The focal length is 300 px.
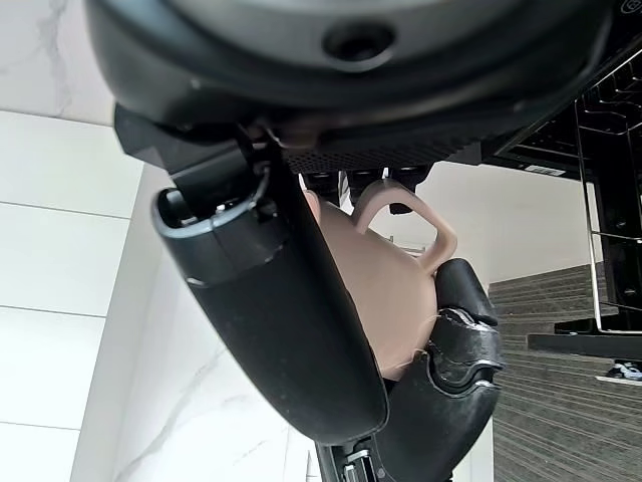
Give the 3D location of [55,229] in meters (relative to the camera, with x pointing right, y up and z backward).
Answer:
(-0.770, 0.063, -0.875)

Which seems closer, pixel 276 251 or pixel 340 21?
pixel 340 21

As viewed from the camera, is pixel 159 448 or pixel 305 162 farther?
pixel 159 448

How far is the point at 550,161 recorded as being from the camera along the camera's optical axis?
1.358ft

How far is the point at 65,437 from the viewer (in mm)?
873

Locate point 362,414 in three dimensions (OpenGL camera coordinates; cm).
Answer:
(1.1, -4.2, -7.9)

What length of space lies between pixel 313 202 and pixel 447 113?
8.2cm

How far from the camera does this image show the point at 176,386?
108.6cm

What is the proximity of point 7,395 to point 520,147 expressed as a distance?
1.369 meters

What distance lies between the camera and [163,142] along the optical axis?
2.16 inches

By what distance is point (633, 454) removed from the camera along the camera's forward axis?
0.769m

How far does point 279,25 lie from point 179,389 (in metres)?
1.274

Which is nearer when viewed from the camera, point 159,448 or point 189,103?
point 189,103

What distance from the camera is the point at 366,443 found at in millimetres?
158

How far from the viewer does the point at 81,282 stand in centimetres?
88.2

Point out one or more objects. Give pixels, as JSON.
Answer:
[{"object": "handle", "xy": [400, 216]}]

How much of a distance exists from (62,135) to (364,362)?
117.5 cm

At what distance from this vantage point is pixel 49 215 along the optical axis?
0.875 meters
